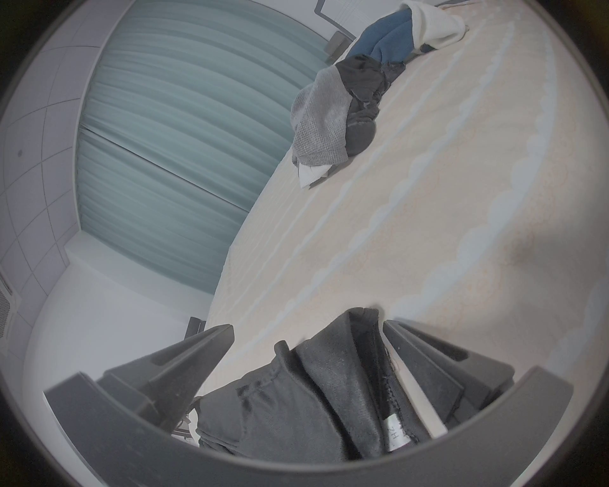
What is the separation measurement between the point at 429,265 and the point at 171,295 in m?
2.598

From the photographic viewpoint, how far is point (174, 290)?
1.829 m

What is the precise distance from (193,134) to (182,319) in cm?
213.5

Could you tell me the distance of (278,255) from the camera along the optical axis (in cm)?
30.6

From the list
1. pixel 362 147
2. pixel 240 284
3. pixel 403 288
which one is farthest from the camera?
pixel 240 284

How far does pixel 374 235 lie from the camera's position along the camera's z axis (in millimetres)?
135

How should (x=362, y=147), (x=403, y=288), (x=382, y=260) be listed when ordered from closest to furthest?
(x=403, y=288) → (x=382, y=260) → (x=362, y=147)

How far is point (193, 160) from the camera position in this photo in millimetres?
1197

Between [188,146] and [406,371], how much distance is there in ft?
5.709

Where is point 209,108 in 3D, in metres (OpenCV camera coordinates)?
(-0.754, -1.069, 0.955)

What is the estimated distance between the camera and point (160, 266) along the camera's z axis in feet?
5.850

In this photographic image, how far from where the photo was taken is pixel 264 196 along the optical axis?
2.984 feet

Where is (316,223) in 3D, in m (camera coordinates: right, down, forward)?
(0.018, -0.028, 0.232)

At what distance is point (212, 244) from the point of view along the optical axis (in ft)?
5.841

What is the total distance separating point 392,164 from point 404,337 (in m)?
0.158

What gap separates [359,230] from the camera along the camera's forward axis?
0.154m

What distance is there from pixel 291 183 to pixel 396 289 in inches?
17.06

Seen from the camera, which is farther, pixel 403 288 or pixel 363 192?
pixel 363 192

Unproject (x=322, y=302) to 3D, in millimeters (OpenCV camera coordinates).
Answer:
(17, 57, 154)

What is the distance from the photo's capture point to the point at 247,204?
5.049 feet

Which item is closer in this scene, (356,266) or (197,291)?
(356,266)

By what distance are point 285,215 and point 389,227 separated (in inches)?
10.76

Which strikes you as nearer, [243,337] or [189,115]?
[243,337]
